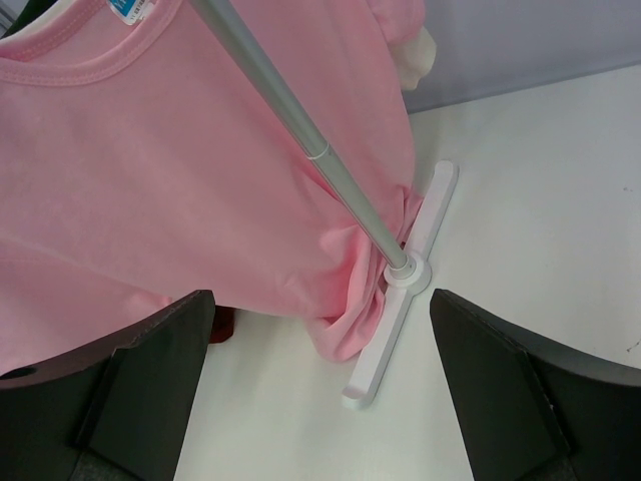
[request] Depth reading at point <110, 447>?
[reply] ~80 mm.
[request] I'd like the distance from the camera to point <500, 146>.
[reply] ~578 mm.
[request] What is the depth value of point <220, 274>?
[reply] ~388 mm.
[request] Tell me the distance from the viewpoint to point <518, 59>.
[reply] ~600 mm.
